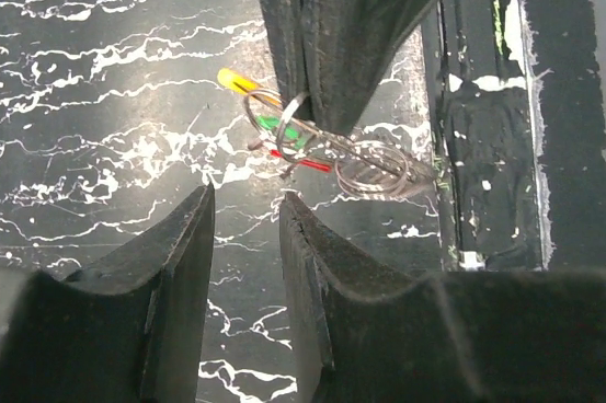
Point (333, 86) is 301 millimetres above the table.
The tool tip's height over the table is 260 millimetres.
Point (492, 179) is 0 millimetres above the table.
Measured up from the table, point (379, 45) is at 292 millimetres.
